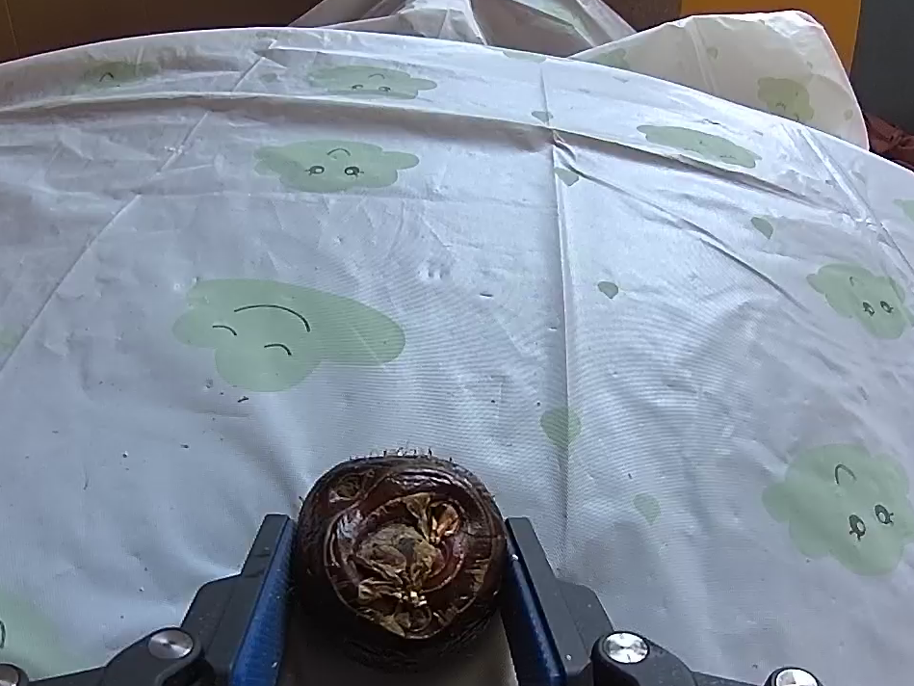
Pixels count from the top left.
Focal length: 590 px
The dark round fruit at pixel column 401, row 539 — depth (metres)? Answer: 0.104
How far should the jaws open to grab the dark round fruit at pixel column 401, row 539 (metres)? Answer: 0.039
